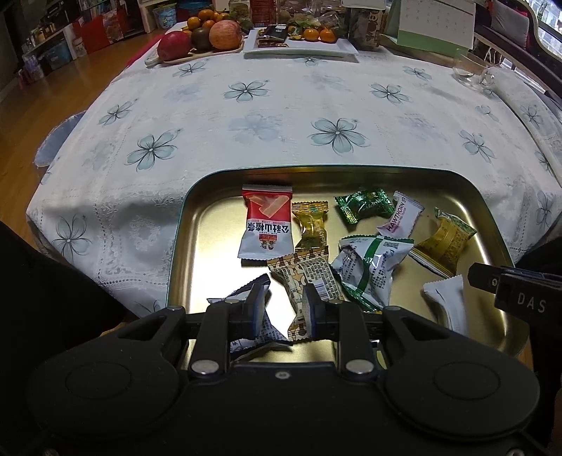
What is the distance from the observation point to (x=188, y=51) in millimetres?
487

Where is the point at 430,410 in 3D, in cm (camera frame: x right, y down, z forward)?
(3.1, 3.9, 3.9)

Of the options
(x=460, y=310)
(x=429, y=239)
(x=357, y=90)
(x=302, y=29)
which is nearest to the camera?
(x=460, y=310)

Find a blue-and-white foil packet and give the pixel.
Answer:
(266,330)

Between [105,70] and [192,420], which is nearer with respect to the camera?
[192,420]

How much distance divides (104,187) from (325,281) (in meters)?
0.297

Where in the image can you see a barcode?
[321,289]

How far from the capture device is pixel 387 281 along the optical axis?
0.616 ft

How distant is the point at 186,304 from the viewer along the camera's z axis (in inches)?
7.87

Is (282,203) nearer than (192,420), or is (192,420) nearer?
(192,420)

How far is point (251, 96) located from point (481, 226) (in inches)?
14.72

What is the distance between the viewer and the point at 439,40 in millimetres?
468

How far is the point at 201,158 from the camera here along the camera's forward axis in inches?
11.93

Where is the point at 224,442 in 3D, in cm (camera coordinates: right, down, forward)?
(-1.1, 4.1, 3.7)

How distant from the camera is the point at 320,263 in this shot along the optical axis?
0.208m

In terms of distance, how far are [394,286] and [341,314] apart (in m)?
0.142

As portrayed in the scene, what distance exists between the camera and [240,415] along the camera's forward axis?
4.5 cm

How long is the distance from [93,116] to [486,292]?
2.247ft

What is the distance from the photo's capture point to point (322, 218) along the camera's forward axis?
242 mm
